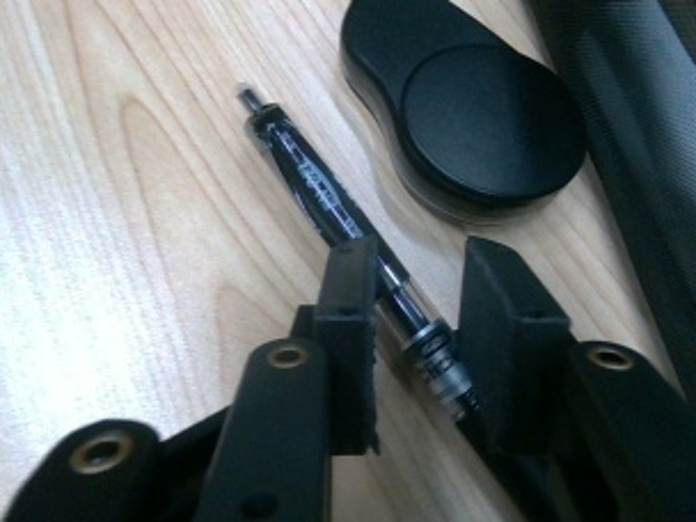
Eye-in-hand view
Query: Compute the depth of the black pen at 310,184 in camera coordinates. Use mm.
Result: 105 mm
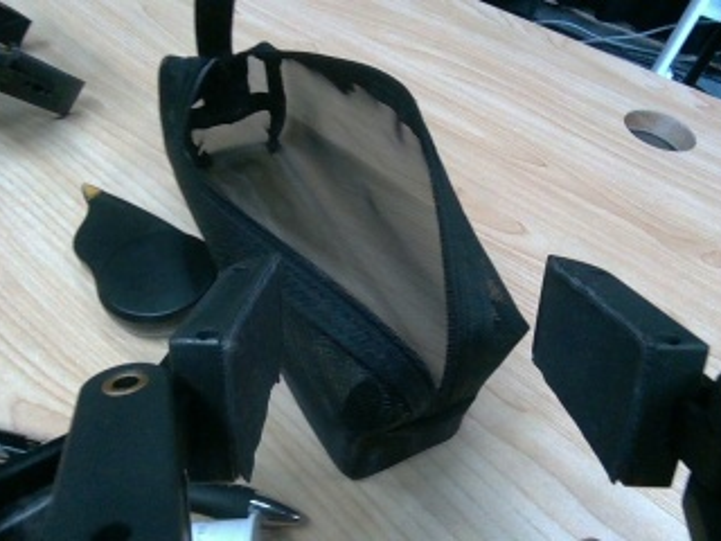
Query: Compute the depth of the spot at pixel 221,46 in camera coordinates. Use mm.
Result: 246 mm
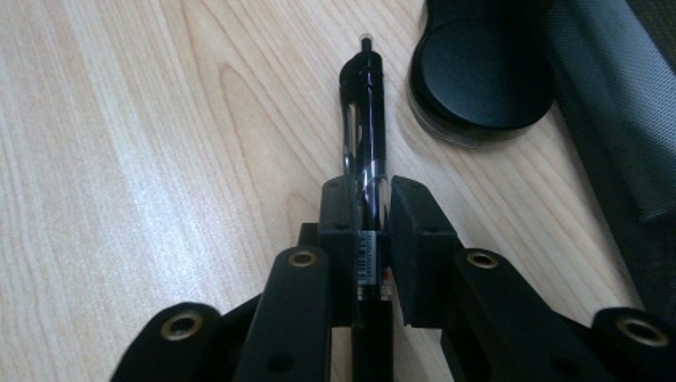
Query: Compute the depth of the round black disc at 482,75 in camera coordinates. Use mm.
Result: 119 mm
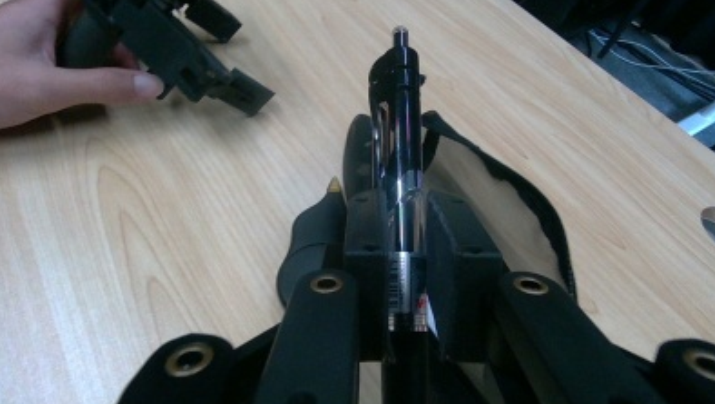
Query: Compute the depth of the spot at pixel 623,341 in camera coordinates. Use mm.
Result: 241 mm
